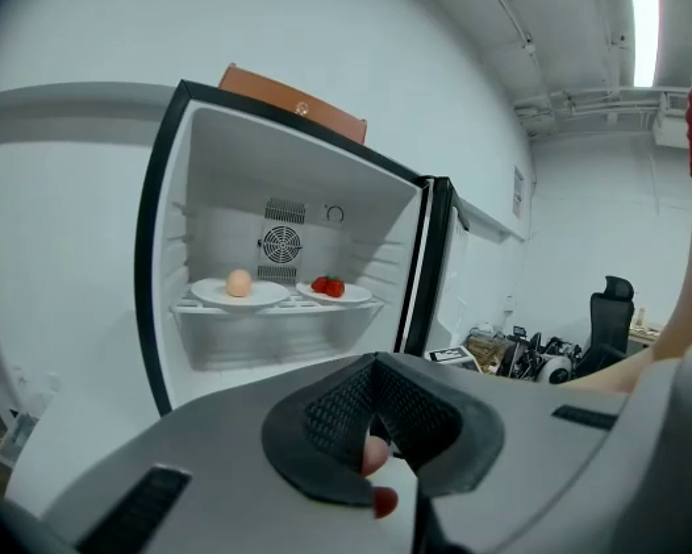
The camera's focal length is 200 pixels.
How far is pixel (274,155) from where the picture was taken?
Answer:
26.5 cm
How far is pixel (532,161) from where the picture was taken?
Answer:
182.9 cm
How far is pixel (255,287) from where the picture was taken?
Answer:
35.2 cm
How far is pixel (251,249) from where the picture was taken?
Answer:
40.6 cm
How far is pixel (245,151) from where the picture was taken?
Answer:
25.2 cm
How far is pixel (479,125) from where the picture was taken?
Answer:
105.2 cm
